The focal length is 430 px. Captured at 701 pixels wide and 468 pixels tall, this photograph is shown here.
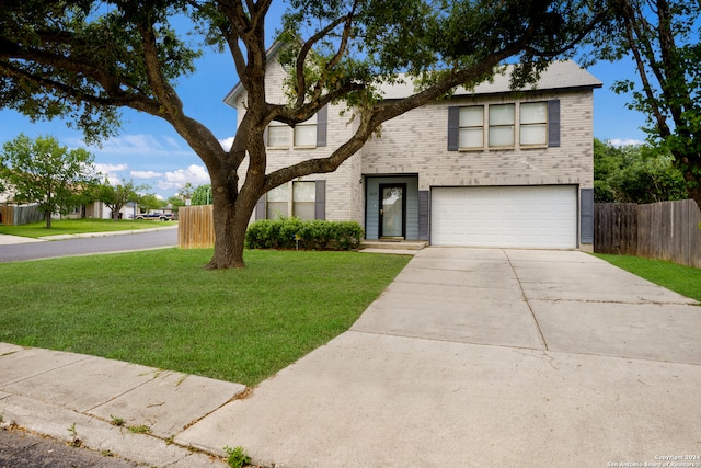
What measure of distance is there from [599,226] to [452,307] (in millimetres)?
11393

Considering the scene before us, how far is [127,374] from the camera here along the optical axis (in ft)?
11.7

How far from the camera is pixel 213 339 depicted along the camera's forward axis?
444cm

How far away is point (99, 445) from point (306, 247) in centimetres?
1202

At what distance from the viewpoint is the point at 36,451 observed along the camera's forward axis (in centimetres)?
260

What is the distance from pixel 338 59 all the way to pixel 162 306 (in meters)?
6.03

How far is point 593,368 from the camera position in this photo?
3.74m

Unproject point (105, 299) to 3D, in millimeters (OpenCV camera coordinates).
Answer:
(-3621, 972, 6312)

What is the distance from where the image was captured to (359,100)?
10.2 meters

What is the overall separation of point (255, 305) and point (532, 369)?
372 cm

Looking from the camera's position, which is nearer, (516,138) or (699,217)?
(699,217)

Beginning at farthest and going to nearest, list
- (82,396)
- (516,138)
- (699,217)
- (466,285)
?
(516,138), (699,217), (466,285), (82,396)

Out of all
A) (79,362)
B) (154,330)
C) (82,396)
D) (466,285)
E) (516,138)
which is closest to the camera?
(82,396)

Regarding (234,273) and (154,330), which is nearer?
(154,330)

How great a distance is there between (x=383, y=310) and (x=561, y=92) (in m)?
12.2

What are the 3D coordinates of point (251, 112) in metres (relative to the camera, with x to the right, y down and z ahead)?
(-2.02, -2.47, 8.68)

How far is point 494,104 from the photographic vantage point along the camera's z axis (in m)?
15.1

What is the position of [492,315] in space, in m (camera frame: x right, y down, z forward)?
(1.90, 1.09, 5.72)

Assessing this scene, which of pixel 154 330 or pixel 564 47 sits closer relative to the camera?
pixel 154 330

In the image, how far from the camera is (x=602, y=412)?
2.91m

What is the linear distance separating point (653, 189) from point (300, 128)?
15802mm

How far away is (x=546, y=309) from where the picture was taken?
6035 millimetres

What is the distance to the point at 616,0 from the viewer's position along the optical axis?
5.23m
